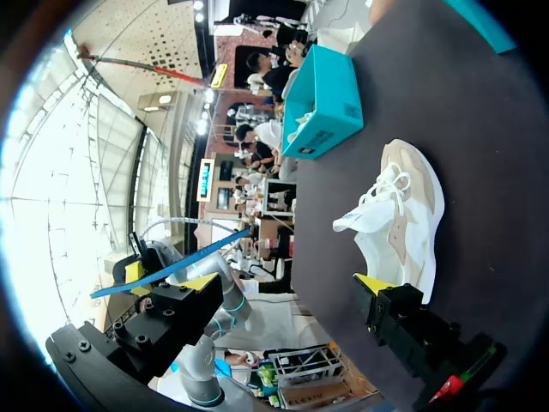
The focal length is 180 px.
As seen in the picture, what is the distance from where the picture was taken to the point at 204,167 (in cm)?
604.2

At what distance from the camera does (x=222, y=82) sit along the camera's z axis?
15.523ft

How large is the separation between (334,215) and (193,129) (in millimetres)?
6755

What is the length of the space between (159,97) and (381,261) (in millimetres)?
7238

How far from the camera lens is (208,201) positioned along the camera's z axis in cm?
622.3

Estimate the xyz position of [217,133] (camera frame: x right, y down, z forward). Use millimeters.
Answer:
(-2496, -2796, 5742)

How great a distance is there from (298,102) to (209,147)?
6.182m

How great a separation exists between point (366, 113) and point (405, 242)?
36.5 cm

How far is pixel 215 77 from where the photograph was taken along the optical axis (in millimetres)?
4401

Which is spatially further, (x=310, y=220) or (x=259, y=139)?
(x=259, y=139)

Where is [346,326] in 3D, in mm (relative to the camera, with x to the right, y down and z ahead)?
(170, 327, 416)

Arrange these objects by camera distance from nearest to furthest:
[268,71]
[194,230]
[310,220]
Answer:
[310,220]
[268,71]
[194,230]

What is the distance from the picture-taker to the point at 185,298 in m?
0.067

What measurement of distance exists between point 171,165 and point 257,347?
258.38 inches

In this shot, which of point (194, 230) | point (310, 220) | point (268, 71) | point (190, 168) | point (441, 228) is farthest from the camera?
point (194, 230)

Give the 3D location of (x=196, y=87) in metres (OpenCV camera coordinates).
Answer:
(-3.286, -4.487, 4.786)

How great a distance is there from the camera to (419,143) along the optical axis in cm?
24.5

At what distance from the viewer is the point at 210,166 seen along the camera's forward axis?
19.888ft

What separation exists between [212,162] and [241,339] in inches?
248.91

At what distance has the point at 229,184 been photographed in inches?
245.21

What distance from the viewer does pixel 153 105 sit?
413.8 centimetres

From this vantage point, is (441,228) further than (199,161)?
No

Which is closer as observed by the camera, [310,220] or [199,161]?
[310,220]
